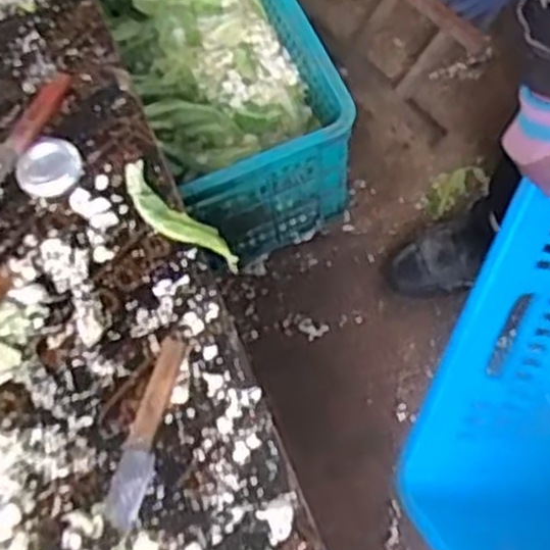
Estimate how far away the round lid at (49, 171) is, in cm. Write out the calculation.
Edges: (14, 168), (84, 168)
Actual span ~ 7.2 cm
Span in pixels = 84 - 14 = 70 px
Focal length ~ 810 px
Distance from the camera = focal length * actual span / span in pixels = 810 * 7.2 / 70 = 83.3 cm
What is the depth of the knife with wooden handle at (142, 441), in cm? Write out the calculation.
Edges: (181, 337), (114, 528)
Actual span ~ 18.1 cm
Span in pixels = sqrt((181 - 114)**2 + (528 - 337)**2) = 202 px
Distance from the camera = focal length * actual span / span in pixels = 810 * 18.1 / 202 = 72.6 cm
